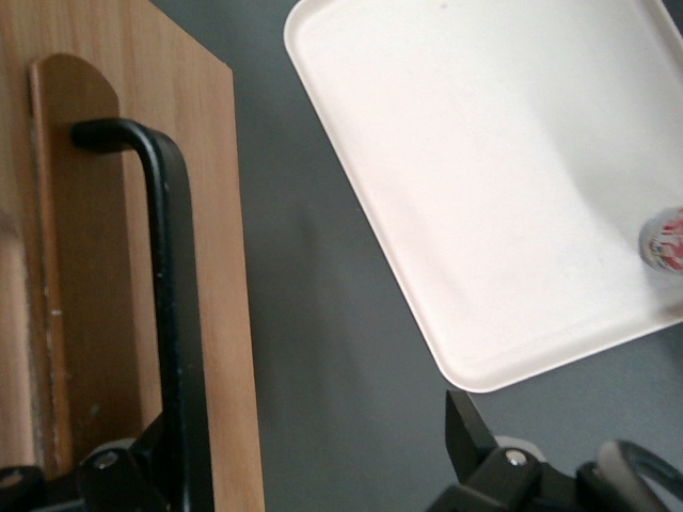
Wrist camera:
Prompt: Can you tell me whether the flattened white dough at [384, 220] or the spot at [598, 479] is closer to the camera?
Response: This image doesn't seem to have a flattened white dough in it.

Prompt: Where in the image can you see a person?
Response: This photo doesn't show any person.

